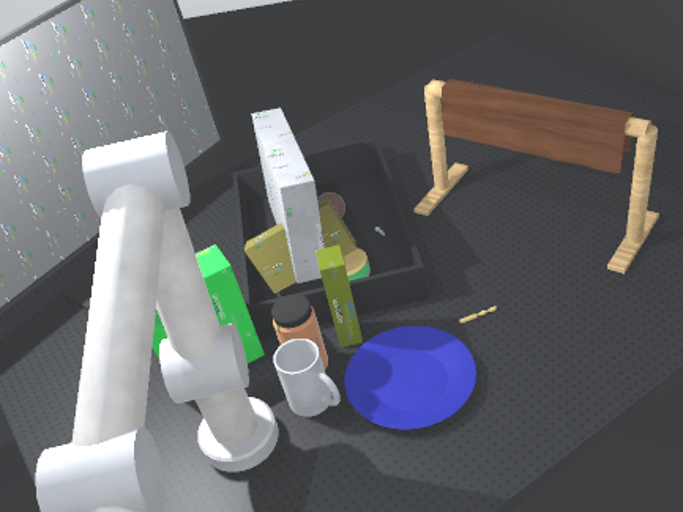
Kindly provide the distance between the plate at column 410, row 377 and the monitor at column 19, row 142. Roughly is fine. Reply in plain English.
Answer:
Taking depth into account, the plate at column 410, row 377 and the monitor at column 19, row 142 are 0.7 meters apart.
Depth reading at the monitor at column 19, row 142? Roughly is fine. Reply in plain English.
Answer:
From the lens, the monitor at column 19, row 142 is about 1.2 meters away.
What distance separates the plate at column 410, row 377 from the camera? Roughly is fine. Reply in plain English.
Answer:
Along the camera's viewing axis, the plate at column 410, row 377 is 1.2 meters out.
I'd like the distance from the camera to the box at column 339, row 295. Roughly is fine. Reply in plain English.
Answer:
The distance between the lens and the box at column 339, row 295 is 1.2 meters.
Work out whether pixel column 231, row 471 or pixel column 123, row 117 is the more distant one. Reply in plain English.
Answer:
Checking pixel column 231, row 471 against pixel column 123, row 117, the farther from the camera turns out to be pixel column 123, row 117.
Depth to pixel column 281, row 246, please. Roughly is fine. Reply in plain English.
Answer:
The picture puts pixel column 281, row 246 at a depth of 1.3 meters.
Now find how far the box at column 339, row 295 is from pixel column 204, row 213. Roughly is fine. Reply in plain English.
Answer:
Between pixel column 204, row 213 and the box at column 339, row 295, the distance is 0.5 meters.
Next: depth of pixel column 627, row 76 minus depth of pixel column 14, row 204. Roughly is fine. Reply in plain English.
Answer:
Pixel column 627, row 76 is more remote from the camera than pixel column 14, row 204 by 0.5 meters.
